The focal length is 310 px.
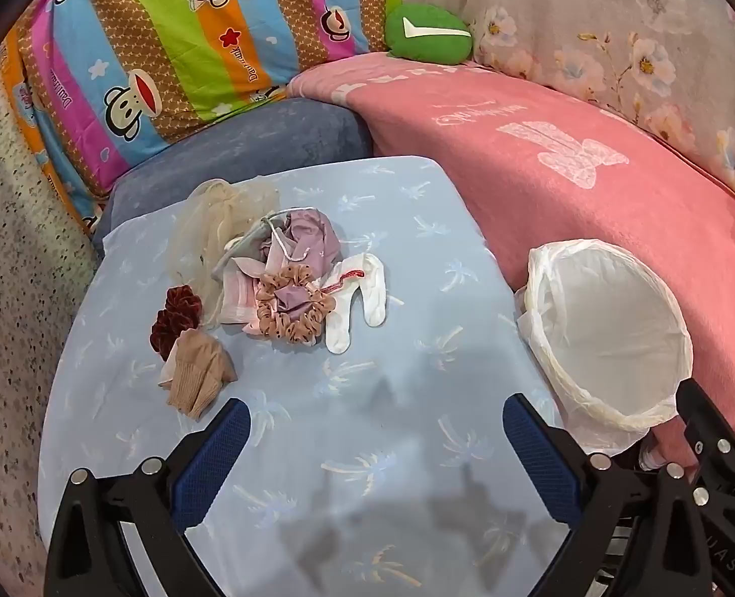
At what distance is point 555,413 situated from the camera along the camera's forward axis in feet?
0.73

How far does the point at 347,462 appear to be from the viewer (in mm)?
219

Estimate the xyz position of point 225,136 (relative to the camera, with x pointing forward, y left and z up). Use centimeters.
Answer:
(74.4, 41.7, 47.6)

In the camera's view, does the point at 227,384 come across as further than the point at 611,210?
No

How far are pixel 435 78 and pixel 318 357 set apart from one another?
2.849 ft

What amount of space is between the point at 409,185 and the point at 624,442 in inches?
17.69

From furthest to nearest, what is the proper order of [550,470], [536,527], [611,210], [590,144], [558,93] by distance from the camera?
[558,93]
[590,144]
[611,210]
[536,527]
[550,470]

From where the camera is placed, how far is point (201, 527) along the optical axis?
183 mm

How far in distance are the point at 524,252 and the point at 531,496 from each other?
0.39 meters

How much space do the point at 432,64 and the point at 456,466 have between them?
118.6cm

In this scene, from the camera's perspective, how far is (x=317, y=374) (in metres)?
0.27

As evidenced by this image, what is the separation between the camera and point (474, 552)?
0.16 meters

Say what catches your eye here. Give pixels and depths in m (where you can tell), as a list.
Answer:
- lilac cloth (305,237): 0.303 m
- sheer beige net (210,222)
- white glove (375,294): 0.301 m
- green cushion (428,33)
- spotted tan scrunchie (290,308): 0.277 m
- dark red scrunchie (174,318): 0.287 m

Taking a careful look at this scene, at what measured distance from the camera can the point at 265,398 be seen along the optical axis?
25.8 cm

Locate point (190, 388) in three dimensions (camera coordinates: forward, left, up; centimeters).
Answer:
(24.4, 16.5, -8.2)

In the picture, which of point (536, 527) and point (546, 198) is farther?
point (546, 198)

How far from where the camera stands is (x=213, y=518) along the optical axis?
0.620 ft

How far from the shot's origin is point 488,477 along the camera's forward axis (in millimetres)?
199
